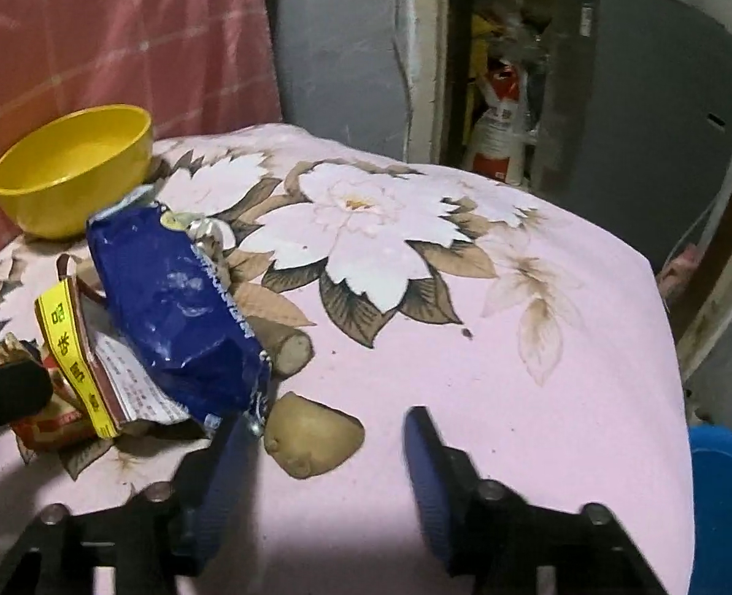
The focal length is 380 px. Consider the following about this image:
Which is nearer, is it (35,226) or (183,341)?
(183,341)

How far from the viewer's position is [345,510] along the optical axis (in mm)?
100

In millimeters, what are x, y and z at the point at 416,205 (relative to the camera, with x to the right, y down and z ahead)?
(27, -48, 192)

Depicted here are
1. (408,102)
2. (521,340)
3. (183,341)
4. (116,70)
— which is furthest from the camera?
(408,102)

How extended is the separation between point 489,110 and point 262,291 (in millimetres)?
1432

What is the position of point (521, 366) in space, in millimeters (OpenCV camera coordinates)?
(58, 24, 130)

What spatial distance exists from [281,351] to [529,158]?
5.018 feet

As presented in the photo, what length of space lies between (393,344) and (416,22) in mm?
545

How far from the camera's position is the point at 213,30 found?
1.147ft

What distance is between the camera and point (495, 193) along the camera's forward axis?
0.740 feet

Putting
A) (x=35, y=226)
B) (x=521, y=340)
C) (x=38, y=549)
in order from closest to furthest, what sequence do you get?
1. (x=38, y=549)
2. (x=521, y=340)
3. (x=35, y=226)

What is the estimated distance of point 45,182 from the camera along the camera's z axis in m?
0.233

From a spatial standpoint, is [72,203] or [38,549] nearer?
[38,549]

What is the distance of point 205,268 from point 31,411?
8.7cm

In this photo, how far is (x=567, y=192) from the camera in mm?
894

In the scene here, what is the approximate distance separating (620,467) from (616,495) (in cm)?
1.1

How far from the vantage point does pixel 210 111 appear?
413mm

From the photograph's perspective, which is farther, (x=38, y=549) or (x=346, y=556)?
(x=346, y=556)

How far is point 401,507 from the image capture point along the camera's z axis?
0.325 feet

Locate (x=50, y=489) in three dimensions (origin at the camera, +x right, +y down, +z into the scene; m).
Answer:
(-0.112, 0.068, 0.087)

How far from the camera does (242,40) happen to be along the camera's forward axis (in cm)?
40.0

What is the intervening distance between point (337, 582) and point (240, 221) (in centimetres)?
18.4

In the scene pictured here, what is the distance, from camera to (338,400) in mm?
130
